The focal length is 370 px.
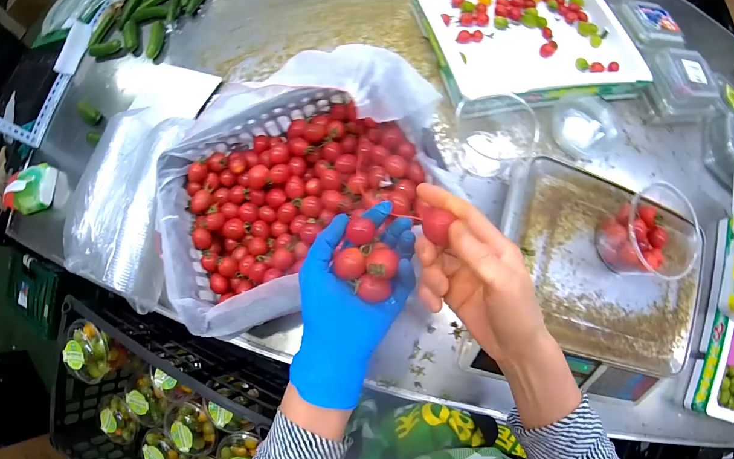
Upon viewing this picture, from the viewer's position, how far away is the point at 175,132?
52.8 centimetres

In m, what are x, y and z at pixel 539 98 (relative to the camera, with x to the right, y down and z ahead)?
(0.282, -0.230, 0.550)

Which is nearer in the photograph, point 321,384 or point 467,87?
point 321,384

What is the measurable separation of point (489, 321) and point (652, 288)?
0.357 meters

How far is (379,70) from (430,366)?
412mm

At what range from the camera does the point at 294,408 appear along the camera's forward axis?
0.279 metres

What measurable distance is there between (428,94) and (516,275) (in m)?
0.294

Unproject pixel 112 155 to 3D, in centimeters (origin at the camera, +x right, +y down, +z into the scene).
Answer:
(-44.4, -14.3, 52.6)

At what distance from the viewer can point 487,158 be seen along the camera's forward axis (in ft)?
1.870

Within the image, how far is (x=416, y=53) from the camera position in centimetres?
62.1

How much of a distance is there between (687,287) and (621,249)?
6.48 inches

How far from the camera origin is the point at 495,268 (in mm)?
235

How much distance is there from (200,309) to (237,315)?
4.9 centimetres

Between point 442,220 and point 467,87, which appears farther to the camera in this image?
point 467,87

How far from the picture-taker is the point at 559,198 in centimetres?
44.2

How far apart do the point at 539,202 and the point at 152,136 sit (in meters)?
0.590

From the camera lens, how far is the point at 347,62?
0.407 meters

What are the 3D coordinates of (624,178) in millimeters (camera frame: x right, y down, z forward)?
(465, -109, 556)

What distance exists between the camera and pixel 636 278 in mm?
414

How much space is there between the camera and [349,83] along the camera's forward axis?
16.22 inches

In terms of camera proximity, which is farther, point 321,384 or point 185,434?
point 185,434
